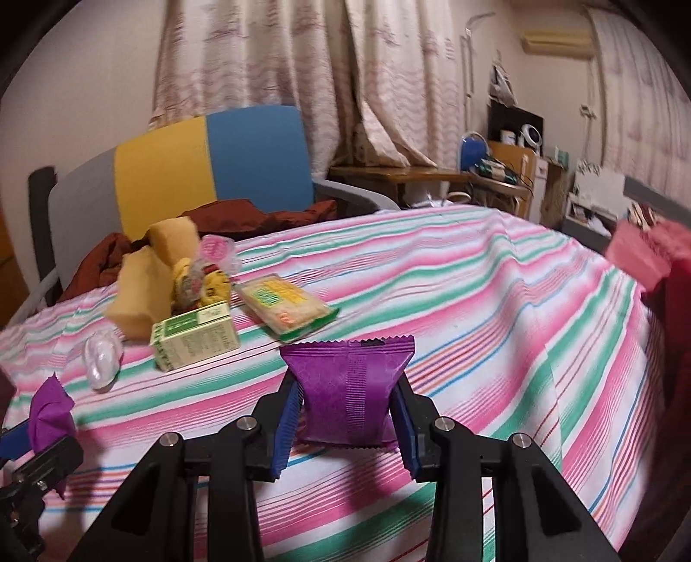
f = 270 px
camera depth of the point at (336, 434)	106 mm.
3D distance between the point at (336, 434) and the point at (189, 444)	63 mm.
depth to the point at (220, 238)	257 mm.
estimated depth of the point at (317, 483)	113 mm.
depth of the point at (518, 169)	1471 mm.
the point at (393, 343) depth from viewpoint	111 mm.
